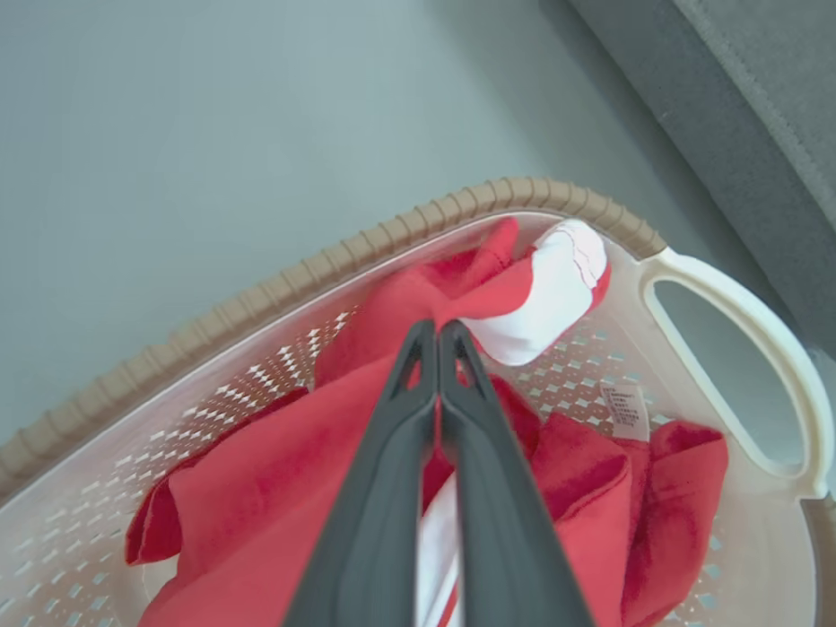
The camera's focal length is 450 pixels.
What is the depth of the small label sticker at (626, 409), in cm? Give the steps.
Actual size: about 2.2 cm
Endpoints: (620, 383), (633, 439)
Size in pixels = sqrt((633 - 620)^2 + (439 - 383)^2) = 57 px
Distance from the camera = focal length * actual size / size in pixels = 450 * 2.2 / 57 = 17.4 cm
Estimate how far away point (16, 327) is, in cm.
16.7
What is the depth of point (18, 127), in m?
0.180
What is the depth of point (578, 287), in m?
0.126
